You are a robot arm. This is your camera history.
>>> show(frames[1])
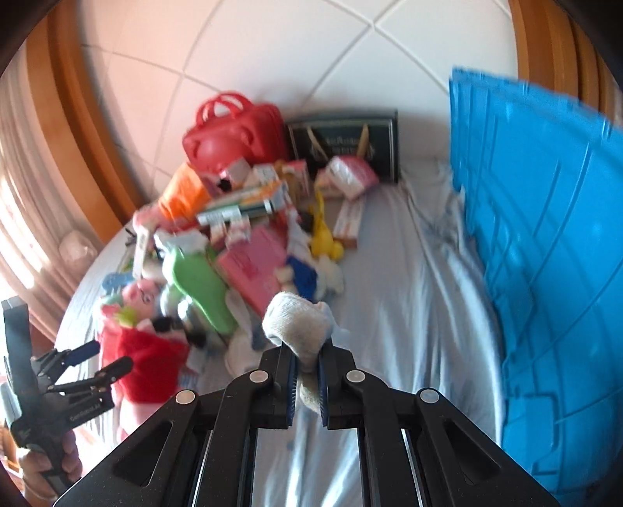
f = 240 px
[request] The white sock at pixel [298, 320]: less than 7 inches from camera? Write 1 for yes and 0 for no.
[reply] 1
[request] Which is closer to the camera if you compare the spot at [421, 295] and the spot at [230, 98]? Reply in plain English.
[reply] Between the spot at [421, 295] and the spot at [230, 98], the one closer to the camera is the spot at [421, 295].
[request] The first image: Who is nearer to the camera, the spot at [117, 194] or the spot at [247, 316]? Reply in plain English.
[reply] Out of the spot at [117, 194] and the spot at [247, 316], closest to the camera is the spot at [247, 316].
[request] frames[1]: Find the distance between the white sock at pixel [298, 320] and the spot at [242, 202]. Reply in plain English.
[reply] The direct distance between the white sock at pixel [298, 320] and the spot at [242, 202] works out to 13.6 inches.
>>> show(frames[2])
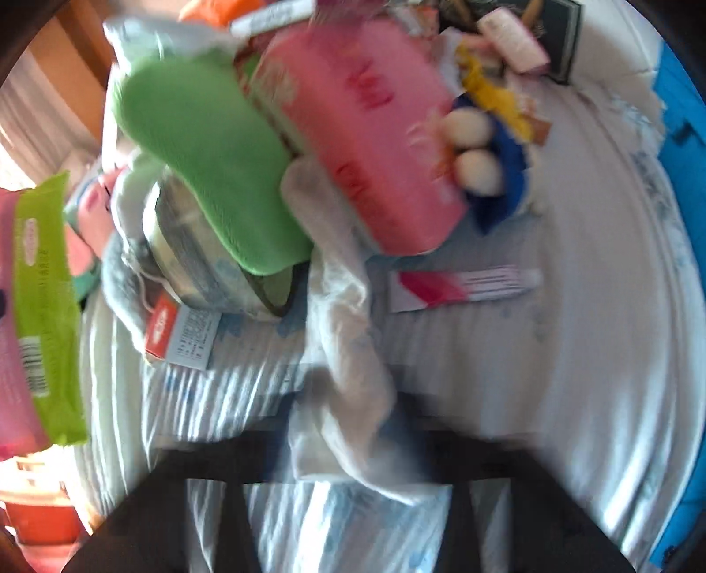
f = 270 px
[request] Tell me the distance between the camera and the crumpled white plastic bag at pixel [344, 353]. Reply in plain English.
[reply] The scene depth at the crumpled white plastic bag at pixel [344, 353] is 3.7 inches.
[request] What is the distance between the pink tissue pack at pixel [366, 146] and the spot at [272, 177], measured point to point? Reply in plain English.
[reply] Going straight from the pink tissue pack at pixel [366, 146] to the spot at [272, 177] covers 1.7 inches.
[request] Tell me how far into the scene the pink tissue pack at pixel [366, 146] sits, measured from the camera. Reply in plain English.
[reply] The distance between the camera and the pink tissue pack at pixel [366, 146] comes out to 3.9 inches.
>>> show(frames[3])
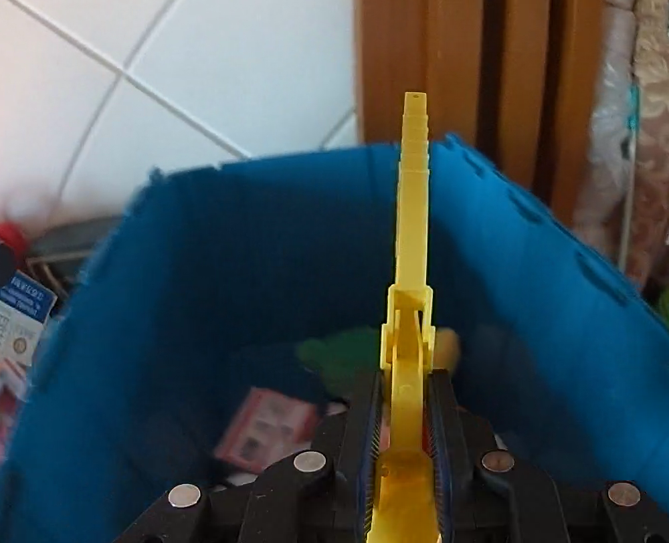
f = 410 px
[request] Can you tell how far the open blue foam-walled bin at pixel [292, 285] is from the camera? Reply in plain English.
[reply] From the viewpoint of this photo, the open blue foam-walled bin at pixel [292, 285] is 25.5 inches away.
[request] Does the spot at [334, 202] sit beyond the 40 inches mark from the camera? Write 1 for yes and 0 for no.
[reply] 0
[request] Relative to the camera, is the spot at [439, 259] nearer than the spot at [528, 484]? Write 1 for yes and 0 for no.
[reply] 0
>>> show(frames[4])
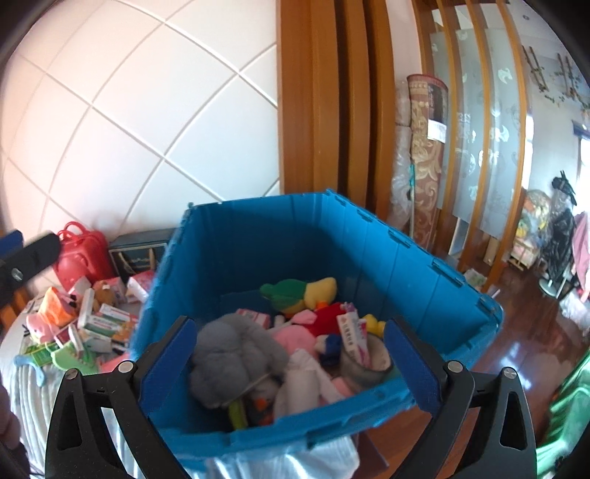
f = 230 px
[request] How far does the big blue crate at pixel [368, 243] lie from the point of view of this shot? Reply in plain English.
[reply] The z-distance from the camera to the big blue crate at pixel [368, 243] is 19.8 inches.
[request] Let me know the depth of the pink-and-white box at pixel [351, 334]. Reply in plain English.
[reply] From the lens, the pink-and-white box at pixel [351, 334] is about 13.4 inches away.
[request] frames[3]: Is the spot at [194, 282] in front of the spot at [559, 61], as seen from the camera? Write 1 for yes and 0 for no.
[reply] 1
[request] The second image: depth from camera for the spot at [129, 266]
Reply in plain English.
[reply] As far as I can tell, the spot at [129, 266] is 5.5 inches from the camera.
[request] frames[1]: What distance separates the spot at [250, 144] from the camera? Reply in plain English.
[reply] In camera coordinates, the spot at [250, 144] has a depth of 23.0 inches.
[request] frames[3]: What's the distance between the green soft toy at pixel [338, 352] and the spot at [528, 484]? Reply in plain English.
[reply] The green soft toy at pixel [338, 352] and the spot at [528, 484] are 19.7 inches apart.
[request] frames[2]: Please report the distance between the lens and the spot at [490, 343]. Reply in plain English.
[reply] The spot at [490, 343] lies at roughly 5.5 inches from the camera.
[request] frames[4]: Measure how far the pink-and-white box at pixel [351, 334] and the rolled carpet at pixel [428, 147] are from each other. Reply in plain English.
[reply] The real-world distance between the pink-and-white box at pixel [351, 334] and the rolled carpet at pixel [428, 147] is approximately 42.7 inches.
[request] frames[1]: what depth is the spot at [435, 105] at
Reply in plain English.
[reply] The depth of the spot at [435, 105] is 22.1 inches.
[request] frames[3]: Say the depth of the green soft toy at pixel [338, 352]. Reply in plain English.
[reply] The camera sees the green soft toy at pixel [338, 352] at a depth of 22.0 inches.
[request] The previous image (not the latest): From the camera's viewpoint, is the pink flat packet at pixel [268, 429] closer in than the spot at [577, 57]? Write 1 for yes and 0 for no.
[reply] 1
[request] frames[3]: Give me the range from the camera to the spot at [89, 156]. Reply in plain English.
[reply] The spot at [89, 156] sits 30.8 inches from the camera.
